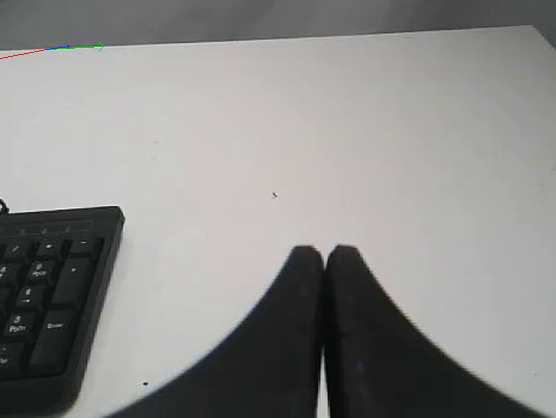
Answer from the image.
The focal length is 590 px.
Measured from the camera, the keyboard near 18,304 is 13.1 inches away.
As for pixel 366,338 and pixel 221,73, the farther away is pixel 221,73.
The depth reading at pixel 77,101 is 22.2 inches.
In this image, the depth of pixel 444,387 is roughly 2.6 inches.
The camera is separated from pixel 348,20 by 35.1 inches.
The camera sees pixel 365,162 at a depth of 18.2 inches.
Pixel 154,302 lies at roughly 14.3 inches from the camera.
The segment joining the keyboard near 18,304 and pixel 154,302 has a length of 2.8 inches.
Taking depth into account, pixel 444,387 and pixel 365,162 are 15.9 inches apart.
